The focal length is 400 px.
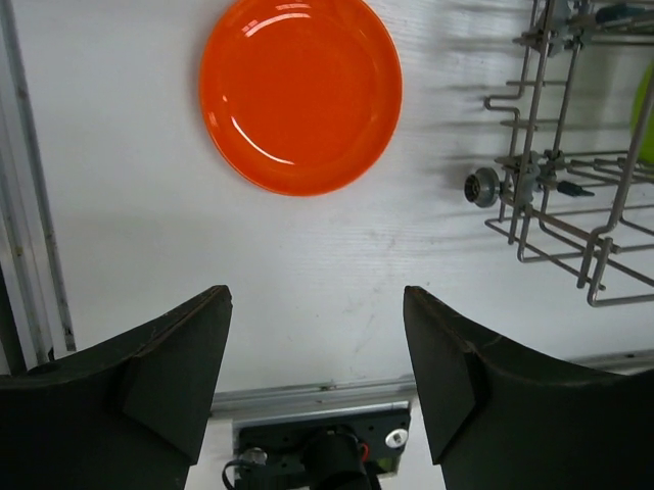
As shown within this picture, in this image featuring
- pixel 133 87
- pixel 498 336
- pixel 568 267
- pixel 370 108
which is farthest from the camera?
pixel 568 267

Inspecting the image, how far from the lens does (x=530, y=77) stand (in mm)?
344

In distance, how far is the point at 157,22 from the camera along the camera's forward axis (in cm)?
26.9

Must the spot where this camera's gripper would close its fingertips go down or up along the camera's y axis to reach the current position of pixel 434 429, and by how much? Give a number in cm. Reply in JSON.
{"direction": "down", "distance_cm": 3.1}

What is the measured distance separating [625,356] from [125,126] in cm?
63.8

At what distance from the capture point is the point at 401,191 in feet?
1.177

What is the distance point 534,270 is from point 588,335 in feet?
0.462

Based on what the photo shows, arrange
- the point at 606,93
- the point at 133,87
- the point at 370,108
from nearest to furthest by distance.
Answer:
the point at 133,87 < the point at 370,108 < the point at 606,93

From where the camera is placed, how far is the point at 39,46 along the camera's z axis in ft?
0.852

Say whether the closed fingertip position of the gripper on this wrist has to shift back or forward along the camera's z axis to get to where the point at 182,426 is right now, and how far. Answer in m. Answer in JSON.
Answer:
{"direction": "back", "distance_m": 0.047}

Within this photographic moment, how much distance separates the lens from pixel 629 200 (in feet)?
1.382

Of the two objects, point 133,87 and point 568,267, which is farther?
point 568,267

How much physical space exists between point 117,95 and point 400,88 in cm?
20.9

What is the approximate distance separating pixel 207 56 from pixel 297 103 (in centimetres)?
7.1

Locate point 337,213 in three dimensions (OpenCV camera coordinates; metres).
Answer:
(0.007, -0.032, 0.353)

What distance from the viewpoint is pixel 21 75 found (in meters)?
0.267

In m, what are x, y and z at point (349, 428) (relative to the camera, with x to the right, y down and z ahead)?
(0.023, 0.204, 0.458)

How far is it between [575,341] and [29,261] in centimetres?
58.2

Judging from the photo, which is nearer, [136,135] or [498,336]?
[498,336]

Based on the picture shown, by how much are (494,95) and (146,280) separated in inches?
13.24

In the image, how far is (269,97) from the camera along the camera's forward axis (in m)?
0.299

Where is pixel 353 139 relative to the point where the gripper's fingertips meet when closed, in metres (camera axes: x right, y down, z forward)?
(0.025, -0.107, 0.175)

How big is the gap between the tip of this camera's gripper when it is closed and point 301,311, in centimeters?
24.0

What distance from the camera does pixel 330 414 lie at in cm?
44.2

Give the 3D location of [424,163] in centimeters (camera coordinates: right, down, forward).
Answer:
(8.4, -7.7, 35.3)

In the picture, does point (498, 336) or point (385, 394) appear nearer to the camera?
point (498, 336)

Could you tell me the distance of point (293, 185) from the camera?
325mm
